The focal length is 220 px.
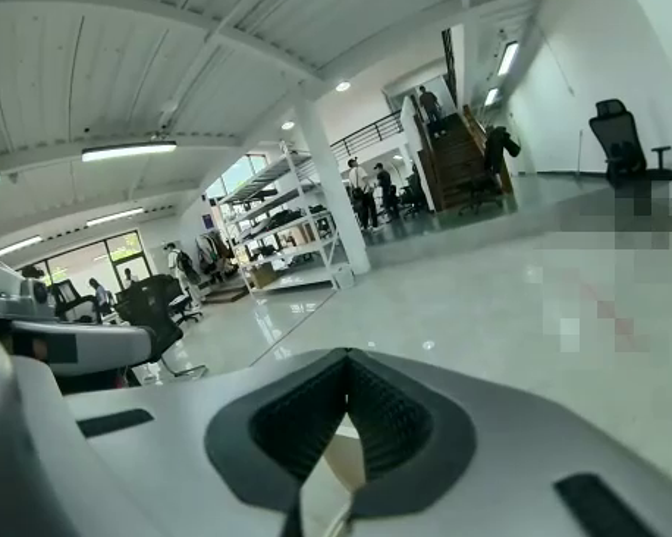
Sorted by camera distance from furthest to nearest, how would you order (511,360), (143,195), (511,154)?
(143,195) > (511,154) > (511,360)

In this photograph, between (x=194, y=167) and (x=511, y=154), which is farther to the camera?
(x=194, y=167)

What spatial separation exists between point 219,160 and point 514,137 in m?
7.163

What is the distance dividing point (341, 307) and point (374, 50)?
9.968 ft

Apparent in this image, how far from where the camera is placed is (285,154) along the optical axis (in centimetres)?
256.2

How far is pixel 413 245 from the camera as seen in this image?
277.7cm

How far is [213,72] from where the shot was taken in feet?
5.637

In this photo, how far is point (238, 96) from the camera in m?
2.320

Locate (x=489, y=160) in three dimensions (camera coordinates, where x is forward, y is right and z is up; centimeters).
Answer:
(240.2, 207.3, 142.2)

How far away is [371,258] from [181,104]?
10.792 ft

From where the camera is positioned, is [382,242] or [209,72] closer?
[209,72]

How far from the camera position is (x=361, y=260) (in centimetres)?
315.7

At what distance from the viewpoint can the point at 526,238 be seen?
1941 mm

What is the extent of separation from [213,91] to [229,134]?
4.102 feet

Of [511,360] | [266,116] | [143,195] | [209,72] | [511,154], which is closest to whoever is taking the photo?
[511,360]

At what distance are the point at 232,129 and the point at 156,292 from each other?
2.928m

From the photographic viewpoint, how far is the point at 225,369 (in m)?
1.817

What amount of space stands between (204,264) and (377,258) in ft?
18.442

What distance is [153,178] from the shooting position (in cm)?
357.7

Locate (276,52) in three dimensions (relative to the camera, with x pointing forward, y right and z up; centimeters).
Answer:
(168.9, -66.5, 226.7)

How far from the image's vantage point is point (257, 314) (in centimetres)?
305.1

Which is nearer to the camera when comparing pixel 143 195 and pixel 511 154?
pixel 511 154

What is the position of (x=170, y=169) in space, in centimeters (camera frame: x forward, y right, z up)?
(359.9, -332.0, 188.9)
